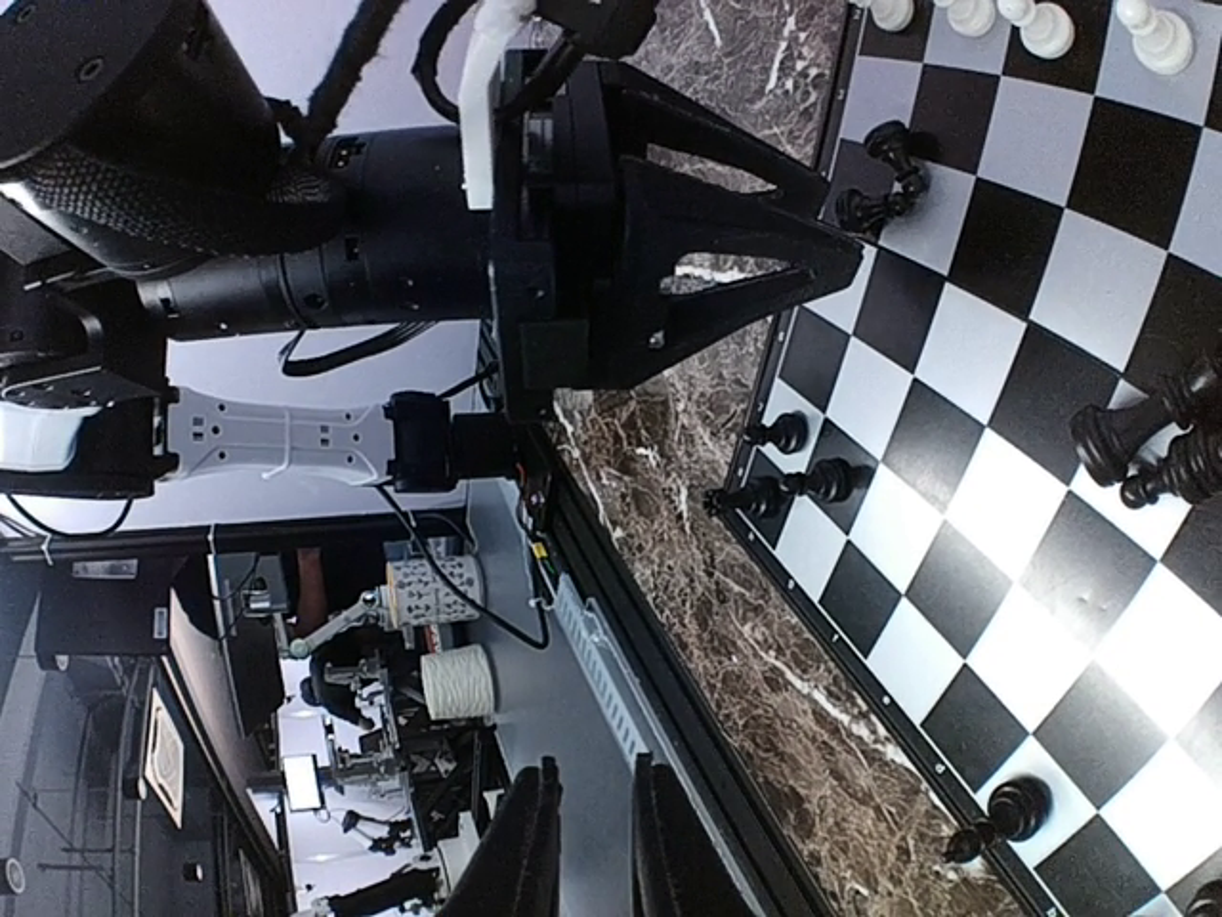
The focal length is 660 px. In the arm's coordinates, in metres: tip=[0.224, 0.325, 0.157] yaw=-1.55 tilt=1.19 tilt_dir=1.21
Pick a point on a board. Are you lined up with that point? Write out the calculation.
Board: pixel (1024, 625)
Where the gripper would land, going straight down: (1039, 631)
Error right in the image ≈ -0.005 m
Error up in the image ≈ 0.001 m
Image right, in the arm's axes = (cos(yaw), sin(yaw)) = (cos(-1.55), sin(-1.55)) = (0.021, -1.000)
Image up, in the arm's axes = (-sin(yaw), cos(yaw)) = (1.000, 0.021)
Move = error right · image right + error up · image up = -0.005 · (0.021, -1.000) + 0.001 · (1.000, 0.021) = (0.001, 0.005) m
Goal = tip + move = (0.224, 0.325) + (0.001, 0.005) = (0.225, 0.330) m
Distance to move = √(0.001² + 0.005²) = 0.005 m
Lined up (within 0.02 m)? 0.005 < 0.02, so yes
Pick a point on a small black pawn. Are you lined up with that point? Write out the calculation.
Small black pawn: pixel (1020, 803)
Where the gripper would land, going straight down: (1039, 631)
Error right in the image ≈ 0.010 m (measured in the arm's xy plane; from this camera angle, the point appears left of the landing spot)
Error up in the image ≈ -0.048 m
Image right, in the arm's axes = (cos(yaw), sin(yaw)) = (cos(-1.55), sin(-1.55)) = (0.021, -1.000)
Image up, in the arm's axes = (-sin(yaw), cos(yaw)) = (1.000, 0.021)
Move = error right · image right + error up · image up = 0.010 · (0.021, -1.000) + (-0.048) · (1.000, 0.021) = (-0.048, -0.011) m
Goal = tip + move = (0.224, 0.325) + (-0.048, -0.011) = (0.176, 0.314) m
Distance to move = √((-0.048)² + (-0.011)²) = 0.049 m
Lined up (within 0.02 m)? 0.049 ≥ 0.02, so no
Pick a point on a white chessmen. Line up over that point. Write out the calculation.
White chessmen: pixel (1045, 27)
Where the gripper would land, going straight down: (1039, 631)
Error right in the image ≈ 0.014 m
Error up in the image ≈ 0.159 m
Image right, in the arm's axes = (cos(yaw), sin(yaw)) = (cos(-1.55), sin(-1.55)) = (0.021, -1.000)
Image up, in the arm's axes = (-sin(yaw), cos(yaw)) = (1.000, 0.021)
Move = error right · image right + error up · image up = 0.014 · (0.021, -1.000) + 0.159 · (1.000, 0.021) = (0.159, -0.011) m
Goal = tip + move = (0.224, 0.325) + (0.159, -0.011) = (0.383, 0.314) m
Distance to move = √(0.159² + (-0.011)²) = 0.159 m
Lined up before the move (within 0.02 m)? 0.159 ≥ 0.02, so no
